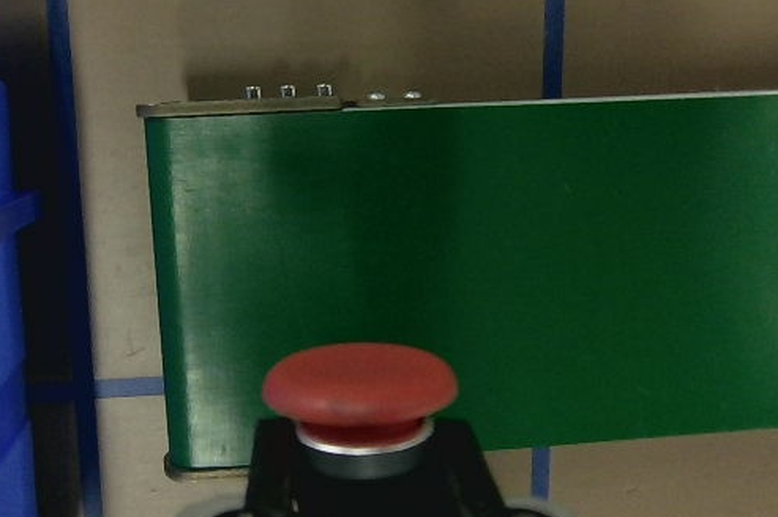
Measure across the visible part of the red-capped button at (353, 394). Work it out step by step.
Real size ≈ 3.7 cm
Edges: (264, 394), (455, 394)
Size in pixels = 455 − 264 = 191 px
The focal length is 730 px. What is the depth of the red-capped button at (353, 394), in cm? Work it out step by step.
Distance = focal length × real size / size in pixels = 730 × 3.7 / 191 = 14.1 cm
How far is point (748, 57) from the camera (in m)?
0.370
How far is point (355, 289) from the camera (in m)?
0.304
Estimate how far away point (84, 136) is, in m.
0.355
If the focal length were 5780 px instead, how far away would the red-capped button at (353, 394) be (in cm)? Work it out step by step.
Distance = focal length × real size / size in pixels = 5780 × 3.7 / 191 = 112.0 cm
